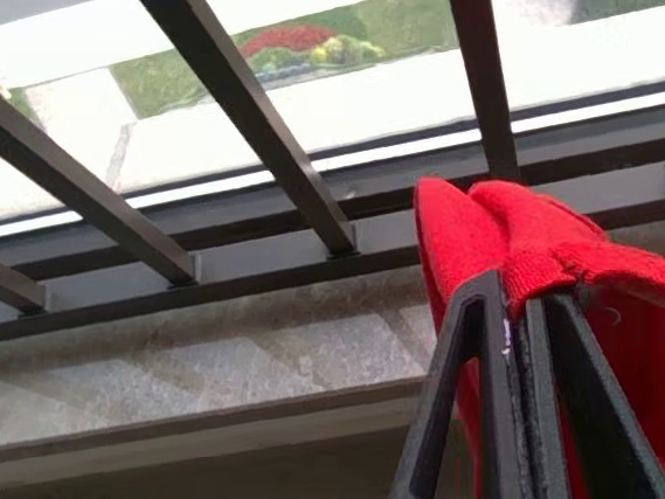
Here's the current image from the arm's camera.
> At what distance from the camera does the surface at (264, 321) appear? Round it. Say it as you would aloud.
Sixty-eight centimetres
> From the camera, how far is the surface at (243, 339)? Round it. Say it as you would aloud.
Sixty-eight centimetres
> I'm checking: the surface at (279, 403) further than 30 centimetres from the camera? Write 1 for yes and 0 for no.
1
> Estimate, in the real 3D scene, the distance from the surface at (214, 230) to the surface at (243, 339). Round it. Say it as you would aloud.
Ten centimetres
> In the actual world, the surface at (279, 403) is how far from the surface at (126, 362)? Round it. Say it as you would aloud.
Sixteen centimetres
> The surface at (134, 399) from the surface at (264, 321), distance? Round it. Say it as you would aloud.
Fourteen centimetres
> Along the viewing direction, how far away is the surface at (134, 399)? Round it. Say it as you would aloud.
Seventy centimetres
